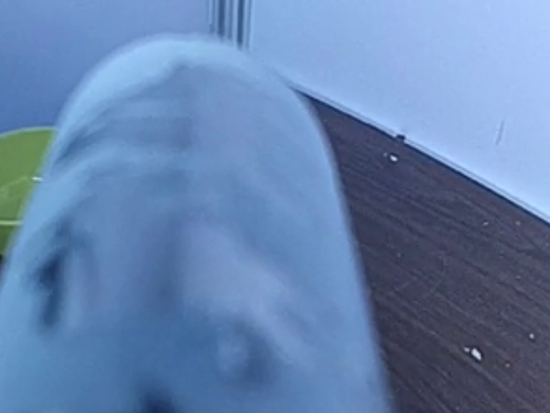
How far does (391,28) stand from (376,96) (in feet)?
0.230

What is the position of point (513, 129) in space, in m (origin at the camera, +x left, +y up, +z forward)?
(-0.203, 0.068, 0.515)

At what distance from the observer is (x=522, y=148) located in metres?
0.515

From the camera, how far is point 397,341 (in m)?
0.372

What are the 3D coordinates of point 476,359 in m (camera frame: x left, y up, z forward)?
(-0.124, -0.090, 0.366)

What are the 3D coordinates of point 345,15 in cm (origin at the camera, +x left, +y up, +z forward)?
(-6.9, 18.1, 58.7)

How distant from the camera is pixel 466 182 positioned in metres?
0.527

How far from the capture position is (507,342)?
380 millimetres

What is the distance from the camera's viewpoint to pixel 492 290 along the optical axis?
1.376 ft

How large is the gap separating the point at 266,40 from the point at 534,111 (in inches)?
11.63

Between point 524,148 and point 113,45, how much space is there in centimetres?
38.2

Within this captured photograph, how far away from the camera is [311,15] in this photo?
613mm

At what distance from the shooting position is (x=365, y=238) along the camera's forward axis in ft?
1.472

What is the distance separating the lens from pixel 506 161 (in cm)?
53.1

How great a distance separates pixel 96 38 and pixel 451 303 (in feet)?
1.267

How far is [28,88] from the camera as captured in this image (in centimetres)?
52.6
